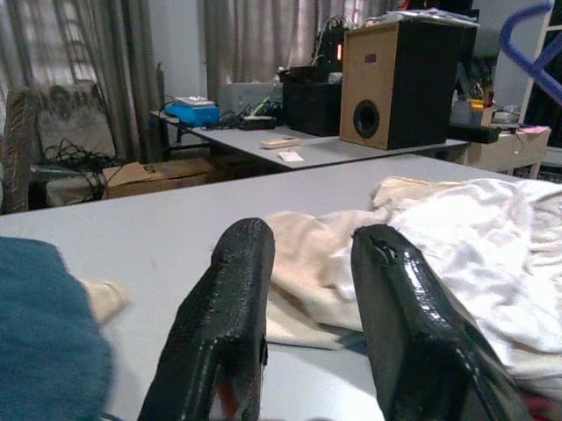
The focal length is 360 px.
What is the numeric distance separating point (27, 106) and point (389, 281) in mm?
1344

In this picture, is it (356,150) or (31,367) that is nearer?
(31,367)

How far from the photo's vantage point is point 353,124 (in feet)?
3.78

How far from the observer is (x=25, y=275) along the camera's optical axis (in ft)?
0.80

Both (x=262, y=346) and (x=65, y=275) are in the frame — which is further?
(x=65, y=275)

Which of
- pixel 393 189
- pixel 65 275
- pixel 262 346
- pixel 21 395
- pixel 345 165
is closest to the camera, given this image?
pixel 262 346

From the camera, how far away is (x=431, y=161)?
92.1cm

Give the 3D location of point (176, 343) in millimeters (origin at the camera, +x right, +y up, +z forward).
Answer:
(-18, -22, 61)

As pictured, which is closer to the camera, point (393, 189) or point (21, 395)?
point (21, 395)

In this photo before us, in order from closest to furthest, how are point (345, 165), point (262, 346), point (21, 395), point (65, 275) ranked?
point (262, 346) < point (21, 395) < point (65, 275) < point (345, 165)

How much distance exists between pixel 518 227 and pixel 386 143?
709mm

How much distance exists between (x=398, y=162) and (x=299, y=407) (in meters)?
0.77

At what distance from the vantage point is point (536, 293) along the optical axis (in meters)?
0.28

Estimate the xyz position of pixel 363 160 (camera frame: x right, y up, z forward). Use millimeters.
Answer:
(214, 143, 946)

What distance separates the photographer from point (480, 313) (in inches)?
9.43

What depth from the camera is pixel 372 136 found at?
1.08 metres

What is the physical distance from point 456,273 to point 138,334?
0.26 m

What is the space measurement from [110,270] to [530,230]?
0.45 m

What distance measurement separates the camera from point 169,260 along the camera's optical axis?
1.401ft

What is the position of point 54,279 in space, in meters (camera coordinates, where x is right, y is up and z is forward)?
(-0.161, -0.046, 0.254)

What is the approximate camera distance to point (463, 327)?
0.202 feet

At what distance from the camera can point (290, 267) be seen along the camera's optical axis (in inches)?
13.59

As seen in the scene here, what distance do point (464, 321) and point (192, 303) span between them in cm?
4.9
